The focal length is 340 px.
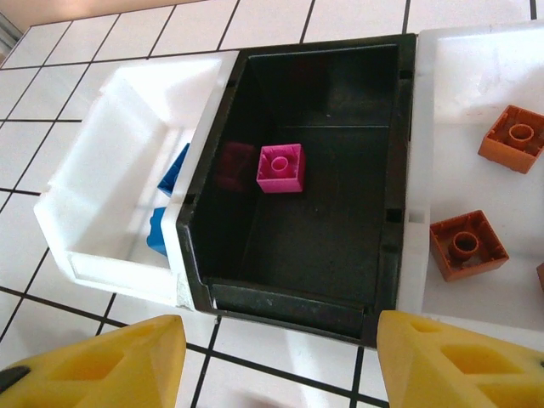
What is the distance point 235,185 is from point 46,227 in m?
0.140

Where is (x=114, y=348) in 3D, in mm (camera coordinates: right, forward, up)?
(-34, 71, -30)

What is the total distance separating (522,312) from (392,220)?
106mm

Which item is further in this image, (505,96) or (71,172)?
(71,172)

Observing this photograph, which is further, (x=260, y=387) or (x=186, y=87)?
(x=186, y=87)

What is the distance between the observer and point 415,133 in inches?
6.74

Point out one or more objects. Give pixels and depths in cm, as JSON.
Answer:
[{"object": "black container", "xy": [289, 297], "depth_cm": 18.8}]

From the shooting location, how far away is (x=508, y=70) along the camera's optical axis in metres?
0.199

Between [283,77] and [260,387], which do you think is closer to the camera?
[260,387]

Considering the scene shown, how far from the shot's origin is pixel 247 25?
0.386 meters

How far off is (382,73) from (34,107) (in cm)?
45.5

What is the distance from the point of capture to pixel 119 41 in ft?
1.497

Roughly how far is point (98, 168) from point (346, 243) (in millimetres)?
204

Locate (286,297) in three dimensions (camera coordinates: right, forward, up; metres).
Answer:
(0.008, 0.189, -0.051)

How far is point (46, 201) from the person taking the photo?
23.6cm

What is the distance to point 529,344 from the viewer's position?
14.7 centimetres

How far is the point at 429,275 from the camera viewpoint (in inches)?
8.21

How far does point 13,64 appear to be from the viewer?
0.521 metres
